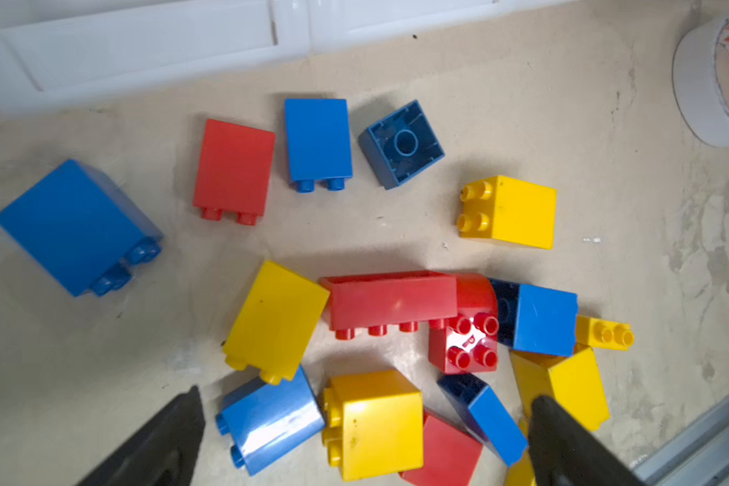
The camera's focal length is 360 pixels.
Which direction word would guide someone correctly about where the blue brick @ (271, 417) is relative to the yellow brick @ (509, 208), left or right? -> Left.
If a robot misplaced the yellow brick @ (509, 208) onto the blue brick @ (271, 417)'s location, which direction in the image fixes it, left or right? -> Right.
If the items were numbered upward starting from the bottom of the picture, which of the yellow brick @ (509, 208) or the blue brick @ (271, 417) gets the larger number? -> The yellow brick.
Swinging the camera left or right: which one points it more at the blue lego @ (73, 221)? -> Left.
